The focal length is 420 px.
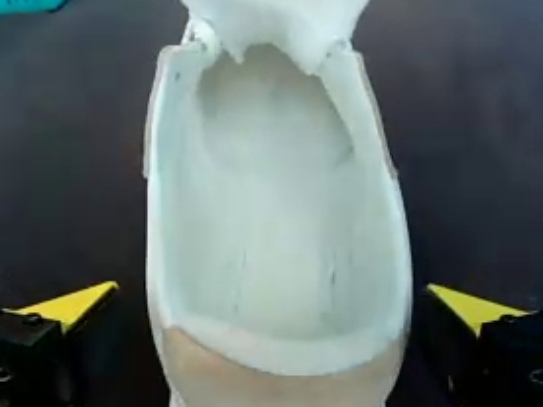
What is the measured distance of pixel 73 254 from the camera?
0.22 m

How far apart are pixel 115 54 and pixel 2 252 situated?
0.20 meters

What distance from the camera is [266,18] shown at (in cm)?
13.8

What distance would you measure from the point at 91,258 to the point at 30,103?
0.521 ft

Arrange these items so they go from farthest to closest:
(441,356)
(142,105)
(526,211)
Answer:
1. (142,105)
2. (526,211)
3. (441,356)

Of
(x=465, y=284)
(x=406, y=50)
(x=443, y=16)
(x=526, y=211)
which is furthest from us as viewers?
(x=443, y=16)

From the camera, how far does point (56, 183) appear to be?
0.801ft

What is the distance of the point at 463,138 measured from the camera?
0.27m

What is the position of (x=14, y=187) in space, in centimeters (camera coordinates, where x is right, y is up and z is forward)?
(-17.1, 0.4, 24.1)

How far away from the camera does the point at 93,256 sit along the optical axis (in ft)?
0.71

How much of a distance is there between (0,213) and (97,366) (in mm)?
192

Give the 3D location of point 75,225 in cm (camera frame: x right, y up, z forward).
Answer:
(-11.5, -1.6, 22.8)

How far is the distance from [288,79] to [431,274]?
0.13 metres

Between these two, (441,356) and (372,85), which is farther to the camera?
(372,85)

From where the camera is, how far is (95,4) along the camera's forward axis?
0.38 metres

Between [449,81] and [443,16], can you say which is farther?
[443,16]

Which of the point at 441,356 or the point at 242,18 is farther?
the point at 242,18

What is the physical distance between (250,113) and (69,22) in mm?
315

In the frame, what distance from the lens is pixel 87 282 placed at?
0.21 metres

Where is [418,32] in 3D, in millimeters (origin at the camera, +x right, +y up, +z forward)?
(138, 156, 347)

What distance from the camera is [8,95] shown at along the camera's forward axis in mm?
291

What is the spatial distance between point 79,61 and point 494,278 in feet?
1.15

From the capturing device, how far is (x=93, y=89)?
296 millimetres
